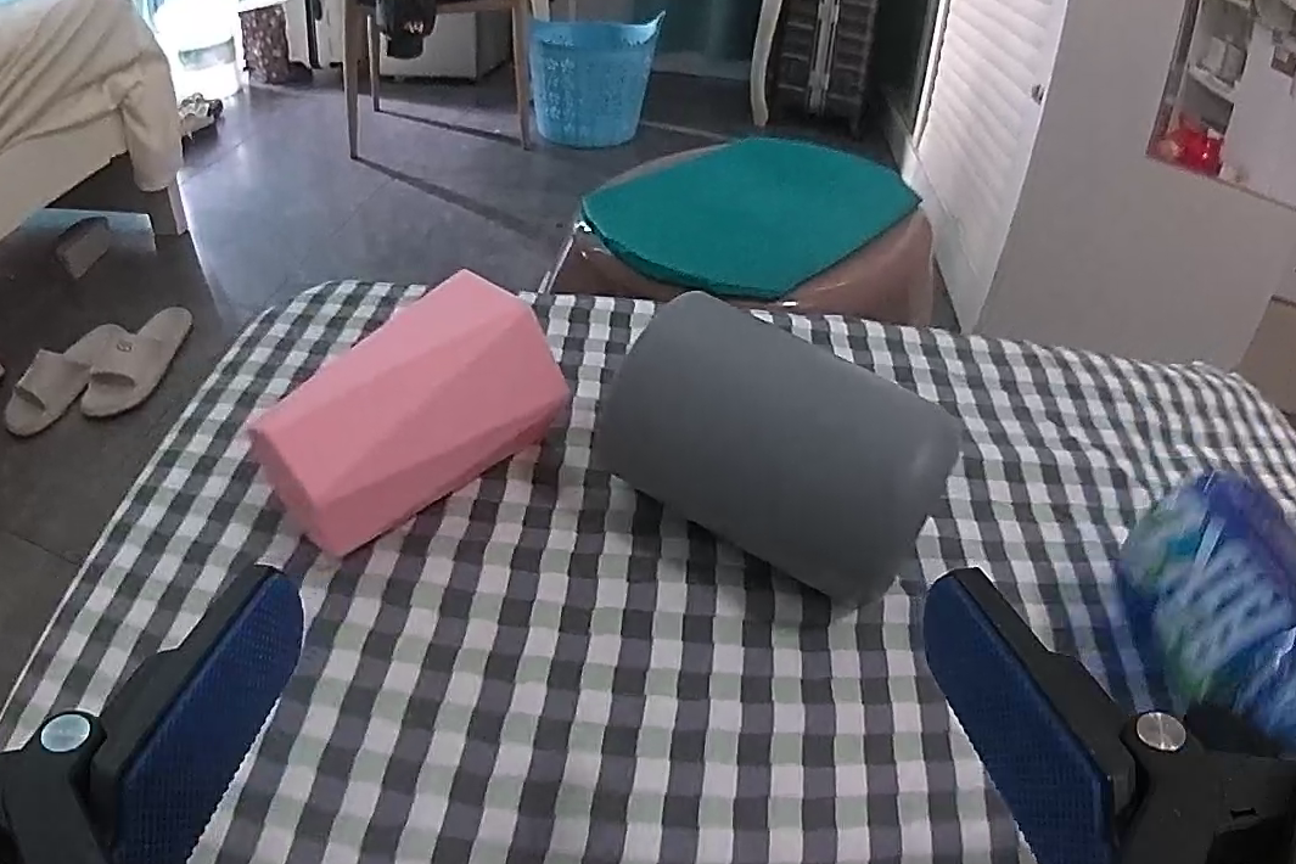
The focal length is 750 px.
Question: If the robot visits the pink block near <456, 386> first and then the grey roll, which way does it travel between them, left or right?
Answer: right

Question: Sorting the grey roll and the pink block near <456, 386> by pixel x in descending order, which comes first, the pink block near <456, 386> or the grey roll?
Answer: the grey roll

